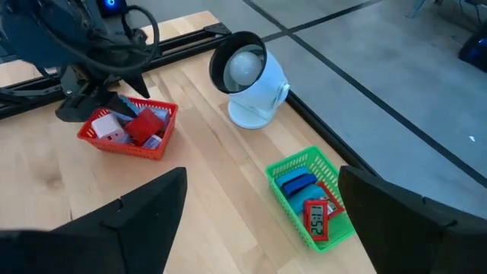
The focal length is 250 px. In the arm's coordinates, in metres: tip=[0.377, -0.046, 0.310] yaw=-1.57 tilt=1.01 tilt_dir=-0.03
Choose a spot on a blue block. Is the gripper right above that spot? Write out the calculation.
Blue block: pixel (297, 185)
Going straight down, the gripper lands: below the image
Gap right in the image ≈ 0.094 m
Gap up in the image ≈ 0.137 m
Image right, in the arm's axes = (cos(yaw), sin(yaw)) = (cos(-1.57), sin(-1.57)) = (0.001, -1.000)
Image up, in the arm's axes = (-sin(yaw), cos(yaw)) = (1.000, 0.001)
Move = gap right × image right + gap up × image up = 0.094 × (0.001, -1.000) + 0.137 × (1.000, 0.001) = (0.137, -0.094) m
Target = tip + move = (0.377, -0.046) + (0.137, -0.094) = (0.514, -0.140) m
Distance to move = √(0.137² + (-0.094)²) = 0.166 m
Lined up (within 0.02 m)? 0.166 ≥ 0.02, so no
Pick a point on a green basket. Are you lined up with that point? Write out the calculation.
Green basket: pixel (310, 158)
Going straight down, the gripper lands: below the image
Gap right in the image ≈ 0.126 m
Gap up in the image ≈ 0.191 m
Image right, in the arm's axes = (cos(yaw), sin(yaw)) = (cos(-1.57), sin(-1.57)) = (0.001, -1.000)
Image up, in the arm's axes = (-sin(yaw), cos(yaw)) = (1.000, 0.001)
Move = gap right × image right + gap up × image up = 0.126 × (0.001, -1.000) + 0.191 × (1.000, 0.001) = (0.191, -0.126) m
Target = tip + move = (0.377, -0.046) + (0.191, -0.126) = (0.568, -0.172) m
Distance to move = √(0.191² + (-0.126)²) = 0.229 m
Lined up (within 0.02 m)? 0.229 ≥ 0.02, so no
